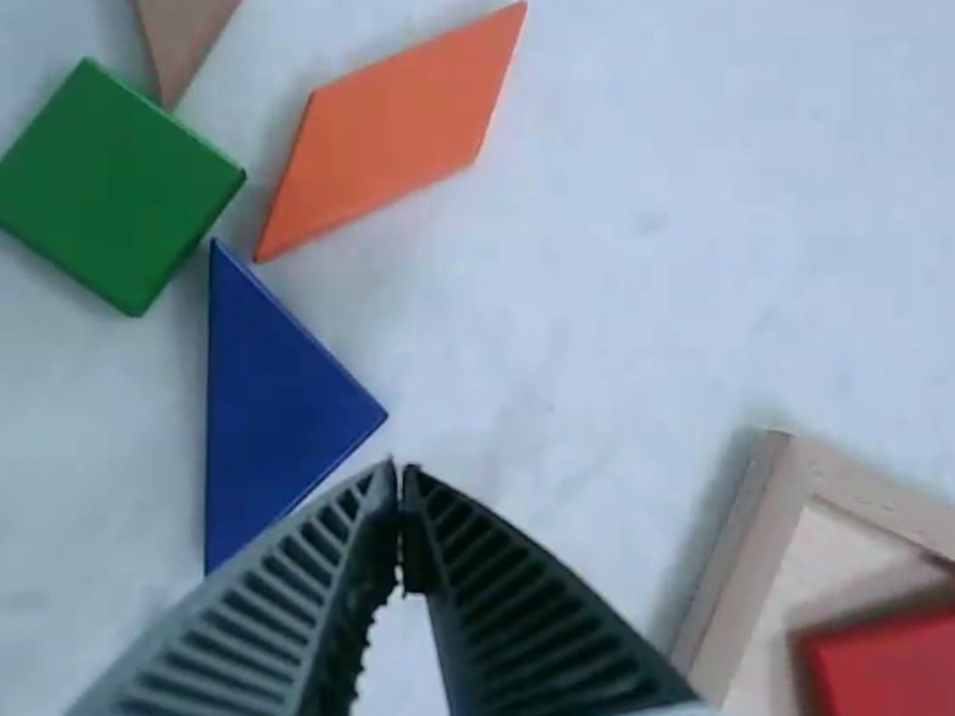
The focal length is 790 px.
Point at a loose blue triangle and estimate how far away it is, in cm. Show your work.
Position in the image: (269, 401)
Edges: (206, 406), (383, 408)
Apparent size = √((383 - 206)² + (408 - 406)²) = 177 px
Real size ≈ 3.3 cm
Distance from the camera = focal length × real size / apparent size = 790 × 3.3 / 177 = 14.7 cm
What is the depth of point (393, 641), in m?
0.163
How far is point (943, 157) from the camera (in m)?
0.186
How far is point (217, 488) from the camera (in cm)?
15.0
